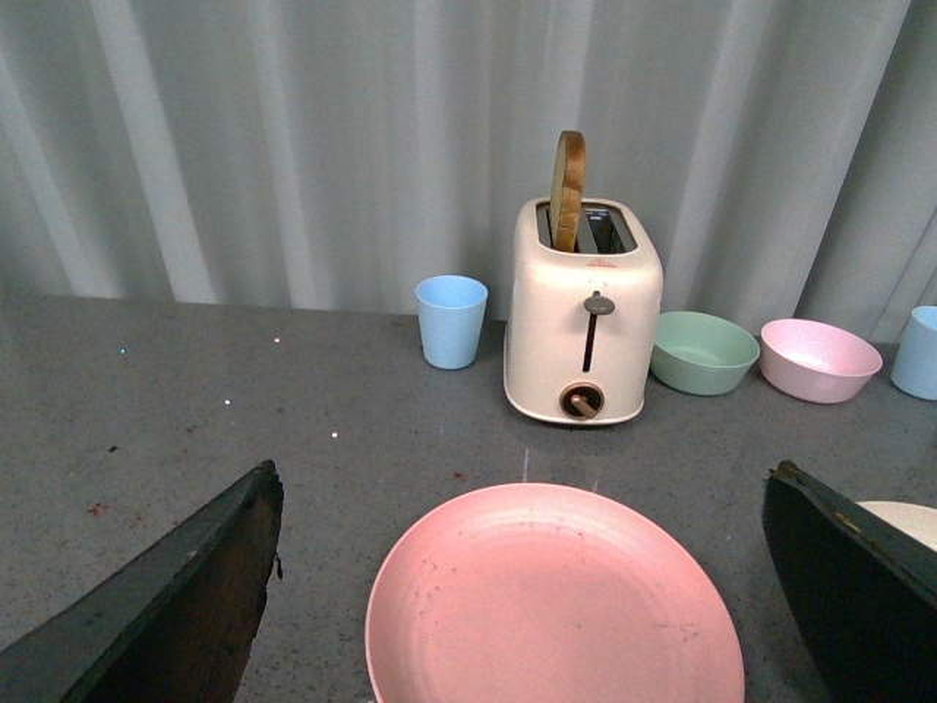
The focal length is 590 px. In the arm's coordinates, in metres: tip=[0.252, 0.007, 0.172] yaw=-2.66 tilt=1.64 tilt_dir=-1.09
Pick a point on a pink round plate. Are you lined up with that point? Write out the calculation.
Pink round plate: pixel (555, 601)
Going straight down, the gripper lands: below the picture
Offset right in the picture: about 0.057 m
Offset up in the picture: about 0.202 m
Picture right, in the arm's axes = (cos(yaw), sin(yaw)) = (cos(-2.66), sin(-2.66)) = (-0.886, -0.463)
Picture up, in the arm's axes = (-sin(yaw), cos(yaw)) = (0.463, -0.886)
Move = offset right * picture right + offset up * picture up = 0.057 * (-0.886, -0.463) + 0.202 * (0.463, -0.886) = (0.043, -0.205) m
Goal = tip + move = (0.252, 0.007) + (0.043, -0.205) = (0.295, -0.198) m
Distance to move = sqrt(0.043^2 + (-0.205)^2) = 0.209 m
Lined up (within 0.02 m)? 0.209 >= 0.02, so no
